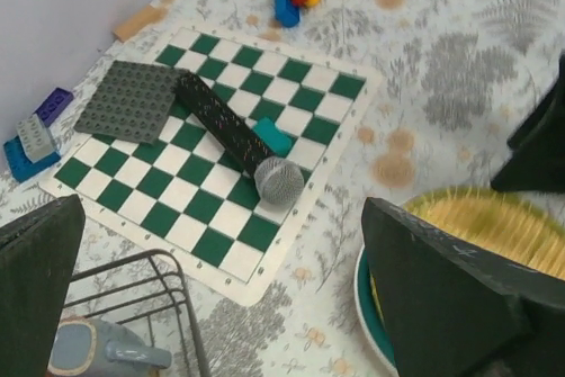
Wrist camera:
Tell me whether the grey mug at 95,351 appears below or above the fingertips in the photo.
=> Below.
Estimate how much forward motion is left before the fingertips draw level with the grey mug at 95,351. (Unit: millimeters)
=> 40 millimeters.
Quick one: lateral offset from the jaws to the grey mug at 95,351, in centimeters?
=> Left by 10.1 centimeters.
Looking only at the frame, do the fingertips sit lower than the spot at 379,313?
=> No.
